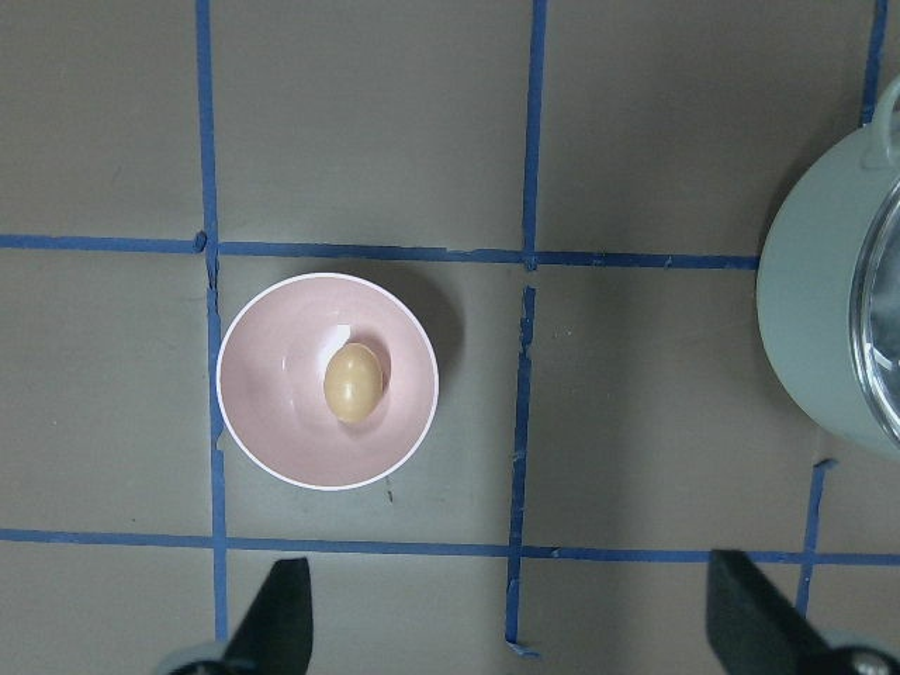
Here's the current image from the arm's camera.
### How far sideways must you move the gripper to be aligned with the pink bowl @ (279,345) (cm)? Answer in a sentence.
The side offset from the fingertips to the pink bowl @ (279,345) works out to 14.5 cm to the left.

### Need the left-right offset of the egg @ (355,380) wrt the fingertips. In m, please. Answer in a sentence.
For the fingers to line up with the egg @ (355,380), the hand should shift 0.084 m to the left.

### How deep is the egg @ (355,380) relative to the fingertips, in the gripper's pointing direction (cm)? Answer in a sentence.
The axial distance from the jaws to the egg @ (355,380) is 31.1 cm.

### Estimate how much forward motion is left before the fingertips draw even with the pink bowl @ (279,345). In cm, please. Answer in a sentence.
Depth-wise, along the approach, the pink bowl @ (279,345) lies in front of the fingers by 33.4 cm.

